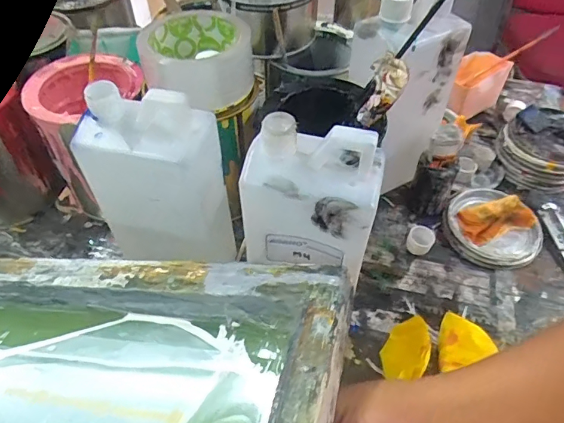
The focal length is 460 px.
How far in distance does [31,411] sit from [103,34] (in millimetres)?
398

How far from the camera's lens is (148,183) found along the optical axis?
0.340m

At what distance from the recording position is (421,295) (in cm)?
47.0

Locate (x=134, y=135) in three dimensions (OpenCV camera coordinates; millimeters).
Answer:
(-105, -54, 328)

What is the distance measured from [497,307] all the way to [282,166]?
294 millimetres

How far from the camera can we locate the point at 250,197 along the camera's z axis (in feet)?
1.037

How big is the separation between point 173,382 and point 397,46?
0.314m

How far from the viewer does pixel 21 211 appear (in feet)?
1.698

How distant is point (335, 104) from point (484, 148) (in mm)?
263

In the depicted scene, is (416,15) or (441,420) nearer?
(441,420)

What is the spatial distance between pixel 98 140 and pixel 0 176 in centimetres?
23.4

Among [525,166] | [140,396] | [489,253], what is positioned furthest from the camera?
[525,166]

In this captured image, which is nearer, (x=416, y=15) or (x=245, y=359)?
(x=245, y=359)

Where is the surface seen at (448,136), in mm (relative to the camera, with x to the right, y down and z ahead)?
(167, -75, 463)

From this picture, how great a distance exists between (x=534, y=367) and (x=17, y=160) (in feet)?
1.673

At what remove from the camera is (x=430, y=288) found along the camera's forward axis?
18.72 inches

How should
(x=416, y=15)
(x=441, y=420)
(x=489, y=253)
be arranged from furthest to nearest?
(x=489, y=253), (x=416, y=15), (x=441, y=420)

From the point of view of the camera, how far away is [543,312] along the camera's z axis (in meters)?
0.457

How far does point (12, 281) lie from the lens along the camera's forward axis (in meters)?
0.366

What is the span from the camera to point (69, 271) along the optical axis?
360 millimetres

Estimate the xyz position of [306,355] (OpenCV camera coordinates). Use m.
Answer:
(0.014, 0.081, 0.260)

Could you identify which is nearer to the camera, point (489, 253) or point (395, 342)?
point (395, 342)

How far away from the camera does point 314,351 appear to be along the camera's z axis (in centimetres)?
26.1
